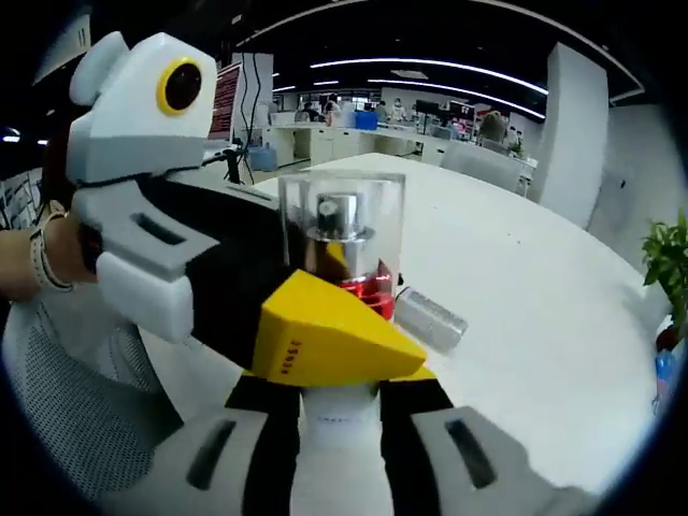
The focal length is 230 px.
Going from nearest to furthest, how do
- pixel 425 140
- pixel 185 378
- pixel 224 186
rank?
pixel 224 186 < pixel 185 378 < pixel 425 140

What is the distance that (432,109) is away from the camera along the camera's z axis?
141.71 inches

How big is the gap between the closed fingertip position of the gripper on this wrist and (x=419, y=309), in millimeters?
116

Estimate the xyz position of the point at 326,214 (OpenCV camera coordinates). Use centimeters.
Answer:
(-0.5, -1.3, 6.8)

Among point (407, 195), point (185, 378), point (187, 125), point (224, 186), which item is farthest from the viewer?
point (407, 195)

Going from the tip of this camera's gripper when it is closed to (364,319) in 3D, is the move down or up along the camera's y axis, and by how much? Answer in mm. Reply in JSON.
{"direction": "up", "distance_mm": 40}

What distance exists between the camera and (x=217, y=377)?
0.560 feet

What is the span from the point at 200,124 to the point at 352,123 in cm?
291.3

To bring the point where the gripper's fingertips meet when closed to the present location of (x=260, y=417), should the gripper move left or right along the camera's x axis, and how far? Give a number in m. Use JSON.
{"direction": "left", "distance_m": 0.036}

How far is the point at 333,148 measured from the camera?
2.609 metres

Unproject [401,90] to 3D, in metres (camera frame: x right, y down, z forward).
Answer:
(1.478, -4.102, 4.318)

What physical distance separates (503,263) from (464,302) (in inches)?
6.16

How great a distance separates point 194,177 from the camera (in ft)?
0.307

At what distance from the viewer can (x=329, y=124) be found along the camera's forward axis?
8.532ft

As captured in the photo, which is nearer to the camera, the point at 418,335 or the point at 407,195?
the point at 418,335

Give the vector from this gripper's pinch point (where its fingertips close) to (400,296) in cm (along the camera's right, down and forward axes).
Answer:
(5.2, -1.4, 10.7)

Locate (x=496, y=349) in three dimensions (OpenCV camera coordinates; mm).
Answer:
(176, 105, 198)

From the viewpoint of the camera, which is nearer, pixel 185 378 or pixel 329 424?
pixel 329 424

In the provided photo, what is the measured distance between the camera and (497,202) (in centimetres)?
60.4

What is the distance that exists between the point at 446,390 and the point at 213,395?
215 millimetres

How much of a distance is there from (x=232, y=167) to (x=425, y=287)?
2.228ft

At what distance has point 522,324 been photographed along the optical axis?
223 millimetres

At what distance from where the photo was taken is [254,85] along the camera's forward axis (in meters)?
3.110

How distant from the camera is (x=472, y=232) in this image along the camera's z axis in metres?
0.417

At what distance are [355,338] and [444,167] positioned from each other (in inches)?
50.31

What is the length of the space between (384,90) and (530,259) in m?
5.861
